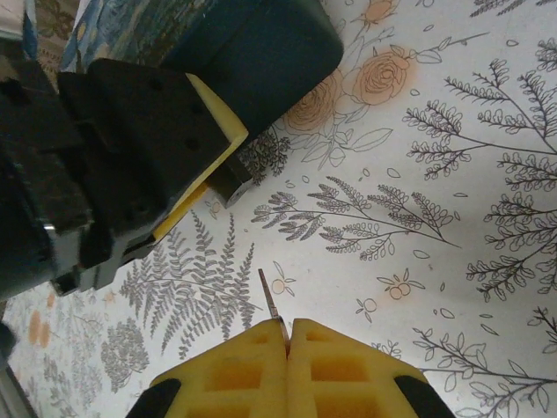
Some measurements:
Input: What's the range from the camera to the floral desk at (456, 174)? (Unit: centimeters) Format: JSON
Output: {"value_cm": 13.3}
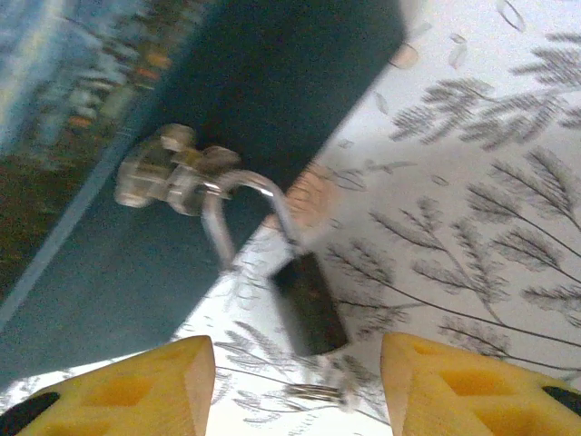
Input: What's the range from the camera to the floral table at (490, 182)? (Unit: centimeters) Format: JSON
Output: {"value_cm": 11.0}
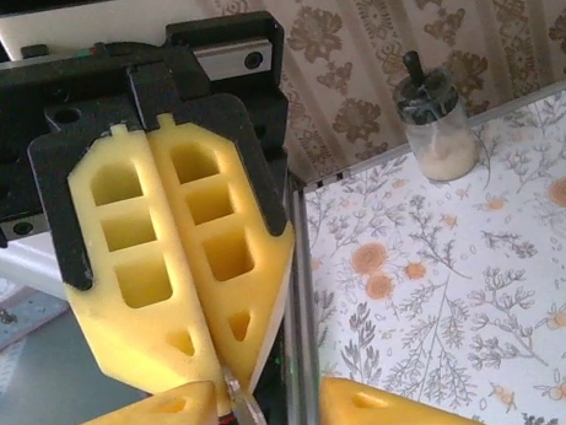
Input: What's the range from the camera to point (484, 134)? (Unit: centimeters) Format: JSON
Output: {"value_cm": 56.5}
